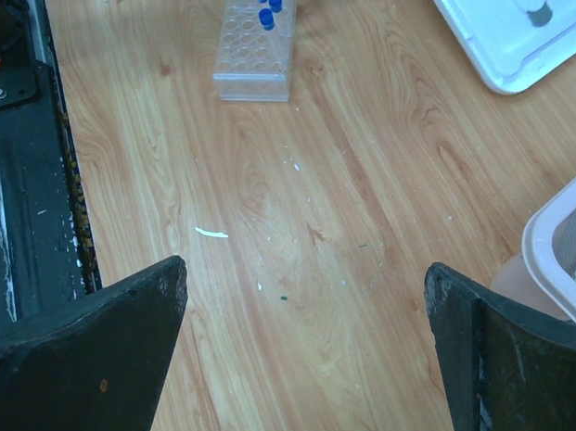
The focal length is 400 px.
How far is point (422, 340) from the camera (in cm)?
34.5
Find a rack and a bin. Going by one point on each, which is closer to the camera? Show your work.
Rack: at (250, 56), depth ≈ 41.5 cm
Bin: at (547, 236), depth ≈ 22.4 cm
Depths: 22.4 < 41.5
Answer: bin
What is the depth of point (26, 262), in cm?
37.6
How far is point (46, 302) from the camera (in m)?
0.362
